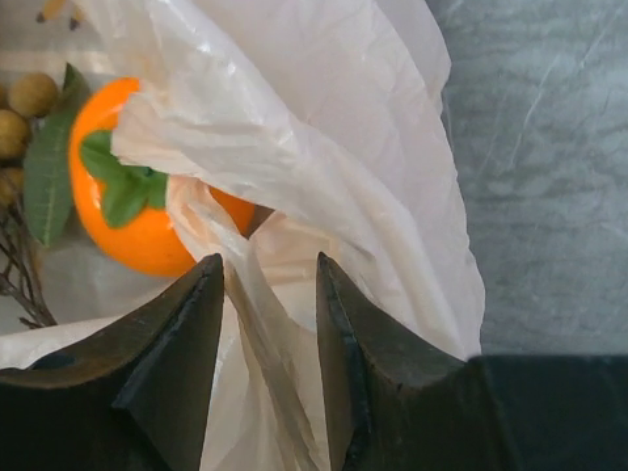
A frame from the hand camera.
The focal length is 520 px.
Does the right side of the frame lie nearer to the persimmon than the left side does?
no
Should a hand pushing the persimmon toward the gripper rest on its left side, camera's view?
yes
